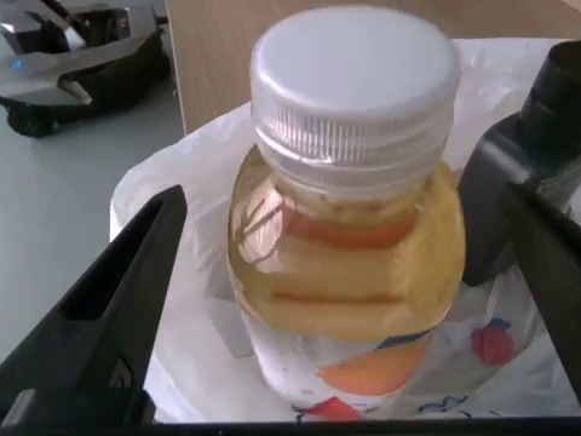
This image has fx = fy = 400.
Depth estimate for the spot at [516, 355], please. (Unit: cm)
around 18.5 cm
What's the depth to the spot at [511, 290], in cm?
around 20.5 cm
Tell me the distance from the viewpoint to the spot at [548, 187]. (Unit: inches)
around 6.3 in
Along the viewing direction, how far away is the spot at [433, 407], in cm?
around 17.0 cm
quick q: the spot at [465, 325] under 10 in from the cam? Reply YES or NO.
YES
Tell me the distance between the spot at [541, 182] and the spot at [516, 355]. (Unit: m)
around 0.086 m
